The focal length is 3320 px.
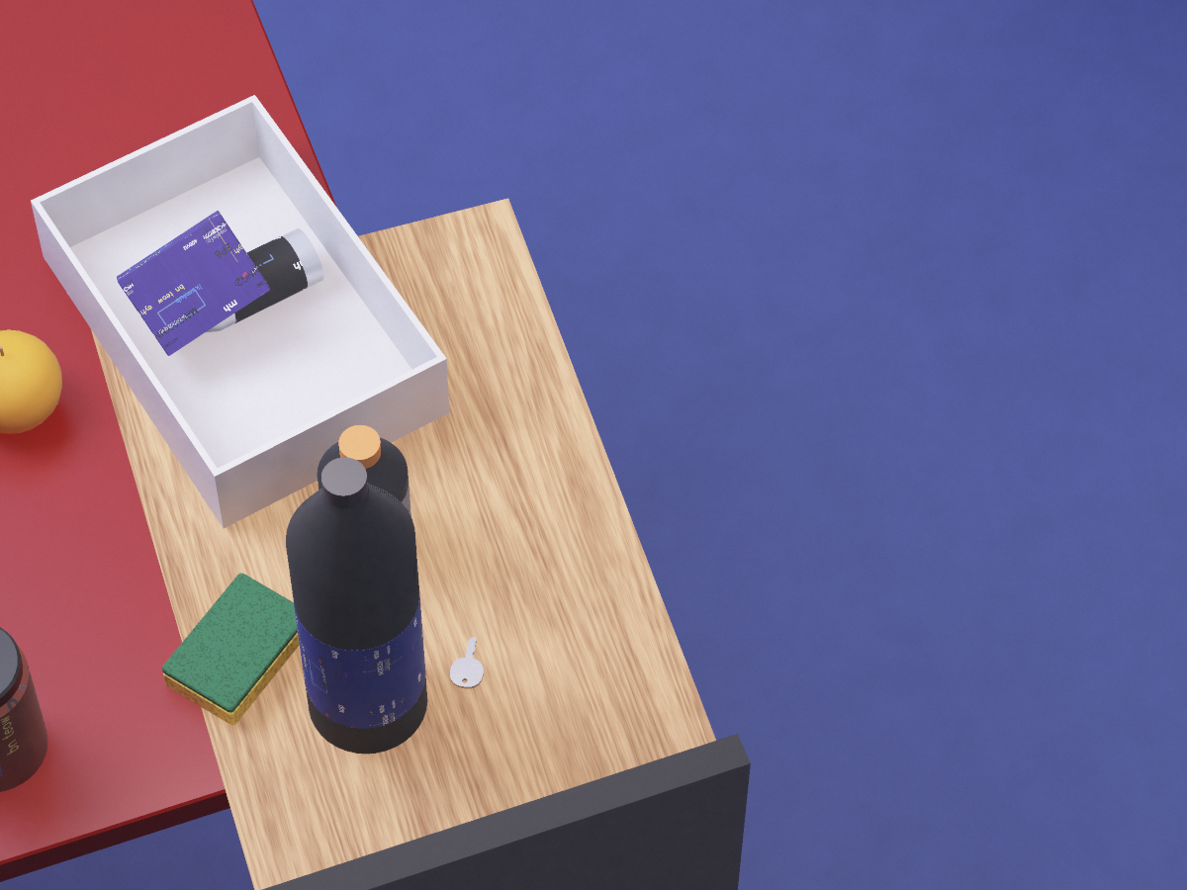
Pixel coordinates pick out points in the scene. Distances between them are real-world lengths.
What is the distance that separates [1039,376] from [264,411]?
1291 mm

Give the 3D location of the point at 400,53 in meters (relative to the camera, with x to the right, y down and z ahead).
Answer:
(-0.225, -0.456, 3.870)

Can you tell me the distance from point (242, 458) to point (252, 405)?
0.389ft

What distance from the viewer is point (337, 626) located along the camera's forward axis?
7.426ft

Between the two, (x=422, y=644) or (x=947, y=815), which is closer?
(x=422, y=644)

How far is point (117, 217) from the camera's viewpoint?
266.5cm

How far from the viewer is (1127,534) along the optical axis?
3.523 m

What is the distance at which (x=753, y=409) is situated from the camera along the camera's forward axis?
360.5cm

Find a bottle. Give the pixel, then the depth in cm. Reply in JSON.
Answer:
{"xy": [358, 611], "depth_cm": 224.5}

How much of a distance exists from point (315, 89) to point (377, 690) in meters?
1.617

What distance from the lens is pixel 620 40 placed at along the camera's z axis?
3.883 metres

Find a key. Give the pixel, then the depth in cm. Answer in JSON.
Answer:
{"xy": [467, 668], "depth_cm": 245.5}

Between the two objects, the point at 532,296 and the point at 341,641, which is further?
the point at 532,296

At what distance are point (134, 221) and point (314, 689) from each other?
49.8cm

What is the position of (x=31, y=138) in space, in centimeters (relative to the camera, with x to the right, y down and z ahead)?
(-46.1, -25.1, 272.3)

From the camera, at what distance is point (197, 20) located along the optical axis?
2.792 m

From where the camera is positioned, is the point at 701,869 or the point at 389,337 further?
the point at 389,337

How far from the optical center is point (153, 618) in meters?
2.480

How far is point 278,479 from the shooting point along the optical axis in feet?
8.245
